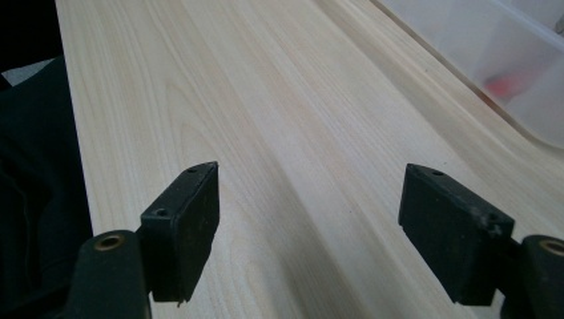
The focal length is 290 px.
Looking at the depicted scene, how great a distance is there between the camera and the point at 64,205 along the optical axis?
0.686 feet

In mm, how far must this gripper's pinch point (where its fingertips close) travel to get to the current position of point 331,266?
45

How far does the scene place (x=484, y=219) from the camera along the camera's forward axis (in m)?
0.065

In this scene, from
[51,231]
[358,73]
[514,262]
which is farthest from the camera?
[51,231]

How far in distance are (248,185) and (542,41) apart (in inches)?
5.24

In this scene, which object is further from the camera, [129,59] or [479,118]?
[129,59]

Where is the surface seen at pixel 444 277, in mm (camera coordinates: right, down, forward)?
(43, 31, 76)

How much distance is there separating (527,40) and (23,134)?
34.7 centimetres

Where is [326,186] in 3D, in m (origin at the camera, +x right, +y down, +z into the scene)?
(0.022, 0.014, 0.144)

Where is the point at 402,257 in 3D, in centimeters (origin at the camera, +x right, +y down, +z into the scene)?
(5.1, 4.2, 12.3)

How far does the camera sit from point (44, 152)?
0.778 ft

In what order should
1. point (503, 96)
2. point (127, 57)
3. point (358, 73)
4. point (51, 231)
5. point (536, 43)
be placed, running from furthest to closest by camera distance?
point (127, 57)
point (51, 231)
point (358, 73)
point (503, 96)
point (536, 43)

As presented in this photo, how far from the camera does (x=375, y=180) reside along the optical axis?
0.140m

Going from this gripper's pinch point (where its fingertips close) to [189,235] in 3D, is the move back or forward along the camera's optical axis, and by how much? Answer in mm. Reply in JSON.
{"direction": "back", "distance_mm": 40}

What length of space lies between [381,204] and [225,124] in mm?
98

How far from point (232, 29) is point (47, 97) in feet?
0.617

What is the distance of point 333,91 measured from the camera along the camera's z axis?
0.170 metres

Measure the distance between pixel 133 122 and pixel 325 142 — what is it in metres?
0.126

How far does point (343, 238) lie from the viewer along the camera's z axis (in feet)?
0.429

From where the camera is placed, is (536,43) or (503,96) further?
(503,96)

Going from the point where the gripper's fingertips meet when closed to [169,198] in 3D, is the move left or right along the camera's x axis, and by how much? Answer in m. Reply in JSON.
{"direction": "left", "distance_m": 0.037}

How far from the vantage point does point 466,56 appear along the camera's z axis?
139 mm

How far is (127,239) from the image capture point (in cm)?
6.4

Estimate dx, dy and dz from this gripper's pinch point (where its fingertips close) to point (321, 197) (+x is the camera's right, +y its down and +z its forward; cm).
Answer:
(1.0, 1.2, 2.9)

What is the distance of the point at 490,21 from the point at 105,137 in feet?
0.709

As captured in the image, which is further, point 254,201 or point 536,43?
point 254,201

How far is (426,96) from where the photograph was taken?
156mm
